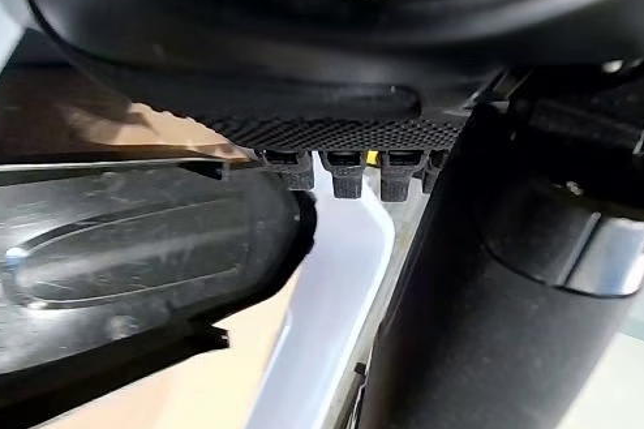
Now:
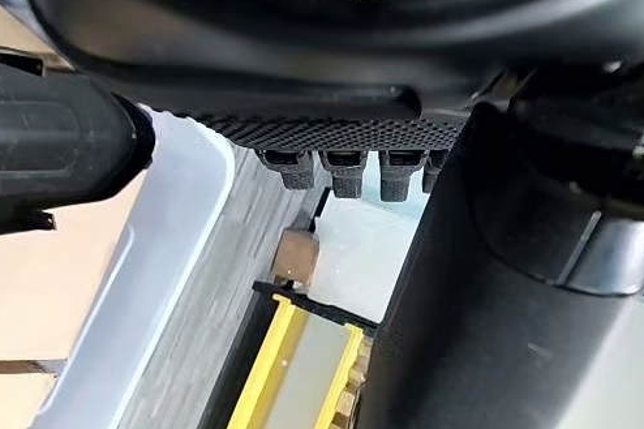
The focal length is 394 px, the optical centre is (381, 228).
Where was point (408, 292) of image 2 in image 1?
on the gripper
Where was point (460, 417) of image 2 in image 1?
on the gripper
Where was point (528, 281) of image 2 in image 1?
on the gripper
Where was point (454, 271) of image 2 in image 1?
on the gripper
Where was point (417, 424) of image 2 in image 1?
on the gripper
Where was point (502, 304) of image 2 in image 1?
on the gripper
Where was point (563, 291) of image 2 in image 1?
on the gripper
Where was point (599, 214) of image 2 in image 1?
on the gripper
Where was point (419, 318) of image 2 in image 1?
on the gripper
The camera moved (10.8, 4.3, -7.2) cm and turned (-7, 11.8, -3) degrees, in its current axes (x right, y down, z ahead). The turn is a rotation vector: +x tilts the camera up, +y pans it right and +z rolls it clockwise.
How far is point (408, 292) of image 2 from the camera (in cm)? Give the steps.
In image 1: it moves with the camera, so can't triangulate
Estimated depth ~ 7.3 cm
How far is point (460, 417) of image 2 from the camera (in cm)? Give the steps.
In image 1: it moves with the camera, so can't triangulate
Estimated depth ~ 7.2 cm
